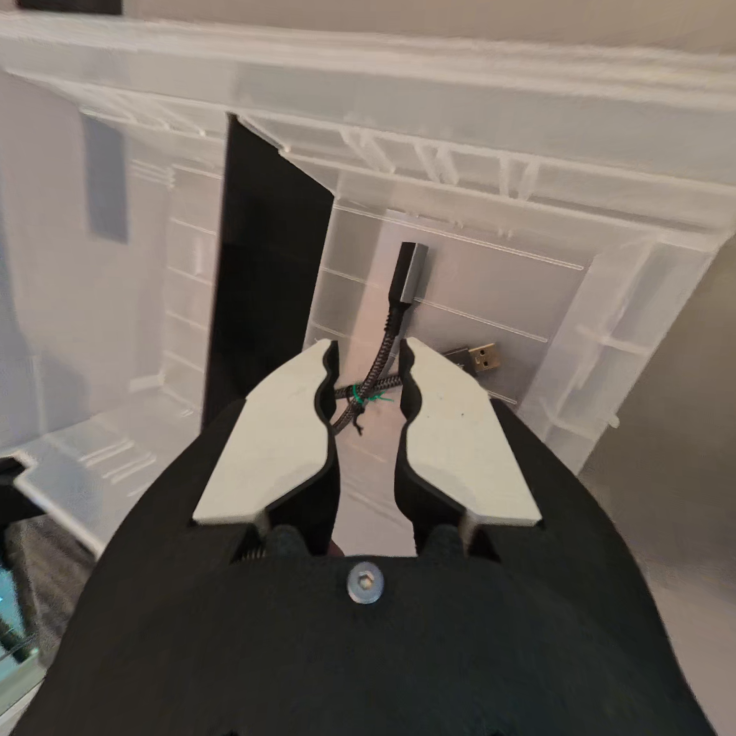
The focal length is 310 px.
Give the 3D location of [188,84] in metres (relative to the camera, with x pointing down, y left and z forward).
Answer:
(-0.087, 0.055, 0.094)

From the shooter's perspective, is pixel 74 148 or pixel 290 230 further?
pixel 74 148

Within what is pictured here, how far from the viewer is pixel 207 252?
217 mm

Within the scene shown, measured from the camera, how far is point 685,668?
0.528 ft

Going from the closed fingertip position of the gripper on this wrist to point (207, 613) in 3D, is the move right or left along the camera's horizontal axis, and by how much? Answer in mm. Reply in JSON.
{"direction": "left", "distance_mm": 24}

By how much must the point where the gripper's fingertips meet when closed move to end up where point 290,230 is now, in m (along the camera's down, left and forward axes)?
(-0.056, 0.038, 0.006)

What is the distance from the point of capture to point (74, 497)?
0.17m

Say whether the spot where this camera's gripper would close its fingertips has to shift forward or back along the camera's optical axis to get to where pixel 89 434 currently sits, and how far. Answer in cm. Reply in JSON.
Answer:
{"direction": "forward", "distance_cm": 7.0}

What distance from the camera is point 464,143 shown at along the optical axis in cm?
7.9

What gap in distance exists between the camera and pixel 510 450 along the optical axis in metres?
0.08

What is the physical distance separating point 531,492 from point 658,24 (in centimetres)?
17.5

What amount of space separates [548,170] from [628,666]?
0.10 metres

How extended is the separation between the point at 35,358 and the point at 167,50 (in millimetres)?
200

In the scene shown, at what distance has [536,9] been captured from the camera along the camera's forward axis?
12.5cm

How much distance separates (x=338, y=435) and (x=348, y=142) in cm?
16.3

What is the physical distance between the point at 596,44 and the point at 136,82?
171mm

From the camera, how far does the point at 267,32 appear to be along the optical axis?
7.0 centimetres

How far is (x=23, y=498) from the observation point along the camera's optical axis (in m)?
0.63

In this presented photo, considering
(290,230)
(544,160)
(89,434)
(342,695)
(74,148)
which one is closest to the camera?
(342,695)

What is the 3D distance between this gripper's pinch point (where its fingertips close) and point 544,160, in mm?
89

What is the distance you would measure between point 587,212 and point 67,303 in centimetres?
27.5

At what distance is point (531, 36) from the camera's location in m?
0.13

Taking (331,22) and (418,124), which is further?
(331,22)

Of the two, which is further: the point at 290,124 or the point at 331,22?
the point at 331,22

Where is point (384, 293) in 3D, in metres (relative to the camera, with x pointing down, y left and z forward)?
(-0.042, -0.009, 0.175)

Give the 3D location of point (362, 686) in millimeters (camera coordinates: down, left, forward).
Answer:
(41, 1, 39)

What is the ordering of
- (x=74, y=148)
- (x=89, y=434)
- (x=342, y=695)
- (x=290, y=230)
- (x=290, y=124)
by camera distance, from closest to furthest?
(x=342, y=695)
(x=290, y=124)
(x=290, y=230)
(x=89, y=434)
(x=74, y=148)
